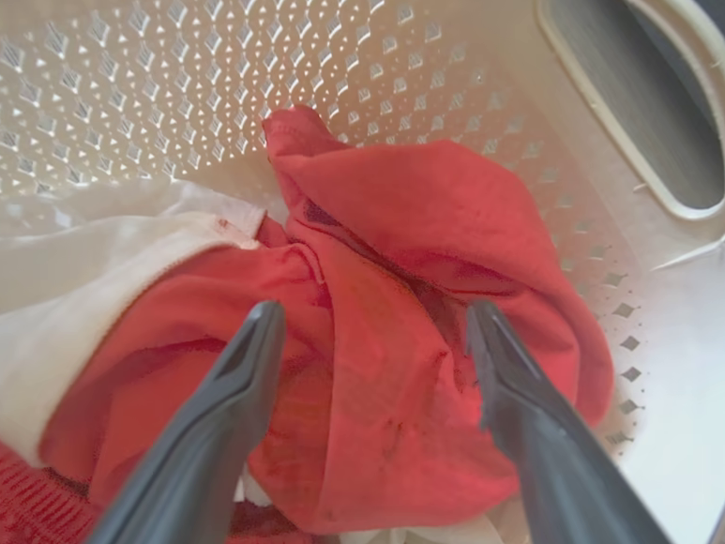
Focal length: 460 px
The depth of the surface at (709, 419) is 141 mm.
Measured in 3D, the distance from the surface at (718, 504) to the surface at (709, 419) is 27 mm.
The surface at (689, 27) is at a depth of 119 mm.
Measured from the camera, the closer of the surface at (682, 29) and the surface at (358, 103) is the surface at (682, 29).
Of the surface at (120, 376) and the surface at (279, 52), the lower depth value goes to the surface at (120, 376).
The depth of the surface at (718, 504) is 125 mm.
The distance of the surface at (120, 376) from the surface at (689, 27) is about 200 mm.
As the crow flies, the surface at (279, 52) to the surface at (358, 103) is 42 mm.
